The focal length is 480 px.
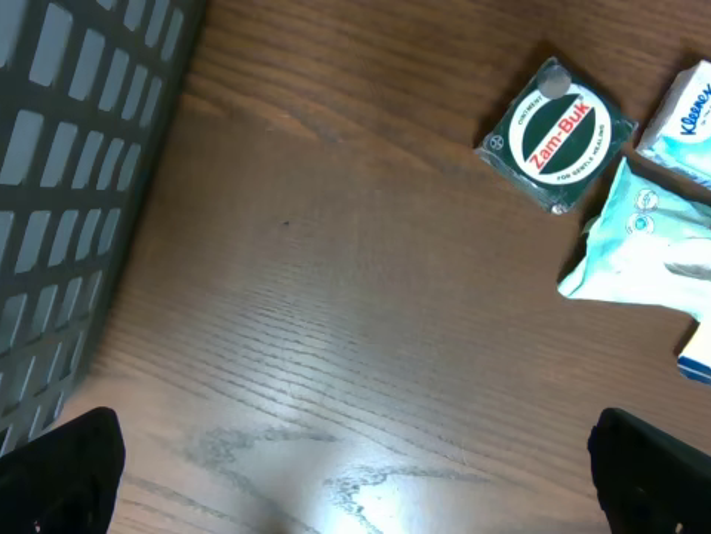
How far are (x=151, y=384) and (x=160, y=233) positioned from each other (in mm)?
101

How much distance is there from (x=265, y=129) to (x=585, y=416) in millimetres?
270

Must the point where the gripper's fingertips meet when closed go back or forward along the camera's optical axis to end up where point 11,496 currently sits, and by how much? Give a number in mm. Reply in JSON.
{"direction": "back", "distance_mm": 27}

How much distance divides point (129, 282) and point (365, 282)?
0.505 ft

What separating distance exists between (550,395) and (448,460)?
0.254 ft

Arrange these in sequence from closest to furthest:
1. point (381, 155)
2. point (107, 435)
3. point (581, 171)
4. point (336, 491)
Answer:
1. point (107, 435)
2. point (581, 171)
3. point (381, 155)
4. point (336, 491)

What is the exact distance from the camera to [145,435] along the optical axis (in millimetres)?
321

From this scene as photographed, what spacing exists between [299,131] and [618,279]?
0.206 metres

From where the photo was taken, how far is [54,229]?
0.201m

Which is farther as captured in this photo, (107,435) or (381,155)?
(381,155)

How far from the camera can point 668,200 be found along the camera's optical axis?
0.263m

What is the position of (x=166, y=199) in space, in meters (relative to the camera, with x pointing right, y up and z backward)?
(-0.121, 0.043, -0.306)

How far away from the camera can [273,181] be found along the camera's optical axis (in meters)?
0.301

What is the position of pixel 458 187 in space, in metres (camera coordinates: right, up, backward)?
(0.063, 0.049, -0.296)

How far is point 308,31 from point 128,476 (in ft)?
1.033

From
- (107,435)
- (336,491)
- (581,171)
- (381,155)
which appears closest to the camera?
(107,435)

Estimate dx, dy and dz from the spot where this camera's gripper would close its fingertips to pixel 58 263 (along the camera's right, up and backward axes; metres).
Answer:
(-0.132, 0.035, -0.118)

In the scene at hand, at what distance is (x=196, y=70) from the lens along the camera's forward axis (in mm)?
298

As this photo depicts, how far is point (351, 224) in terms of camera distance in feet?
0.988

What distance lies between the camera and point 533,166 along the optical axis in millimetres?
269

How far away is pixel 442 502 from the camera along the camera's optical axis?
314mm

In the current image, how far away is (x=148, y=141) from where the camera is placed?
26.7 cm

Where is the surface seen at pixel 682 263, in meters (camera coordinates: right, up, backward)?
(0.177, 0.002, -0.261)

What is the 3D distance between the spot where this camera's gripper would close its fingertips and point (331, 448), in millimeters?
236

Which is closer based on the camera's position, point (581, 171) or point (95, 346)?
point (581, 171)

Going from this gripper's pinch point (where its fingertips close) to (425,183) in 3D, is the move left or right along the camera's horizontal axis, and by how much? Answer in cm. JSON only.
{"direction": "right", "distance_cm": 4.5}

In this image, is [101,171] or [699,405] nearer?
[101,171]
